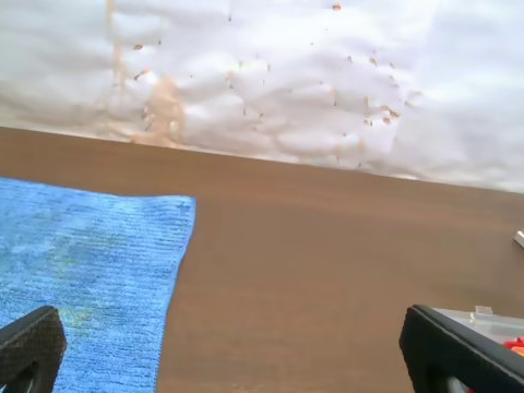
From the jaws, how far left or right is the cloth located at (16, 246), in centimeters? No need to be exact. Reply in plain English. The horizontal offset in the image from the tool tip to the cloth is 23 centimeters left.
How much reach is still needed along the approach axis to get level with the cloth, in centimeters? No need to be exact. Reply in plain English. For the fingertips to be even with the cloth, the arm must advance 21 centimeters.
